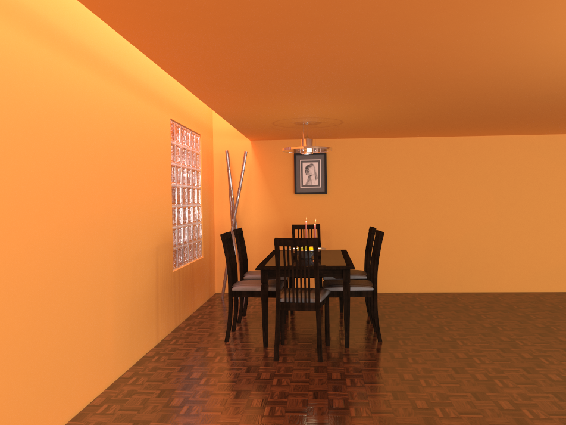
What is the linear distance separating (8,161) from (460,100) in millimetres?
2830

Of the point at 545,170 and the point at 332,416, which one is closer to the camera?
the point at 332,416

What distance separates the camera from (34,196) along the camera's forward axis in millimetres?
2266

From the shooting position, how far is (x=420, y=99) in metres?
3.57

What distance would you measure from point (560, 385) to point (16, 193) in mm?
2899

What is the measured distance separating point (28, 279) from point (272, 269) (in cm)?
179

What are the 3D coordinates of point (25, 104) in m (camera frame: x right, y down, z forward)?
(-1.07, -0.45, 2.20)

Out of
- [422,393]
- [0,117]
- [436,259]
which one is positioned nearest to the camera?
[0,117]

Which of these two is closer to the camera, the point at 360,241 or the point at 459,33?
the point at 459,33

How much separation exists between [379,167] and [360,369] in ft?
9.98

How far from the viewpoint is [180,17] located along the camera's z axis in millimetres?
1935

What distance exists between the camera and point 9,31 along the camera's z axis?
6.88ft

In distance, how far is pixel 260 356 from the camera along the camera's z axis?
3543 millimetres

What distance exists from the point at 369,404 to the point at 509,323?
2174 millimetres

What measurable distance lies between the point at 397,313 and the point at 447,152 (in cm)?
200

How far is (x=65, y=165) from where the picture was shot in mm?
2534

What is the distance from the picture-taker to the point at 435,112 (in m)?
4.12

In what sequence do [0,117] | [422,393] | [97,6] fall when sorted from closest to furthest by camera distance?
[97,6] → [0,117] → [422,393]

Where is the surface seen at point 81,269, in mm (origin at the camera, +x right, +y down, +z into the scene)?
(-1021, 287, 2695)

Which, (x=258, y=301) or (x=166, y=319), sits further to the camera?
(x=258, y=301)

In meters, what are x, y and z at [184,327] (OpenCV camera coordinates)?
(-0.81, 0.95, 4.39)

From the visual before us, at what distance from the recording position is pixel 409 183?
581cm

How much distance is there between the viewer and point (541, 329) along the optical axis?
4126 mm
